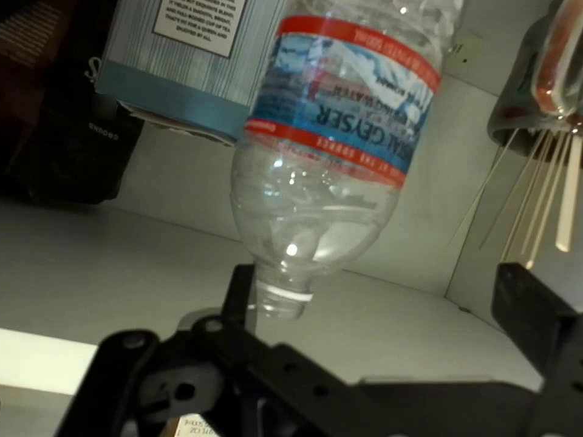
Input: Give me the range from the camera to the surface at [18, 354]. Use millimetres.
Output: I'd say 143mm.
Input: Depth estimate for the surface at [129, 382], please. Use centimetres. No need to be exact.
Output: The depth is 9cm.
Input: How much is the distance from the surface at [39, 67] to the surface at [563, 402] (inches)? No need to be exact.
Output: approx 13in
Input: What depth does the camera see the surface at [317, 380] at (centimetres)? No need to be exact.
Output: The camera is 9cm from the surface at [317, 380].
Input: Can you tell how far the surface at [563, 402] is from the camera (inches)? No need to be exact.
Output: Roughly 3in from the viewpoint.
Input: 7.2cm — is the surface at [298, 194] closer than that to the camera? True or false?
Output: false
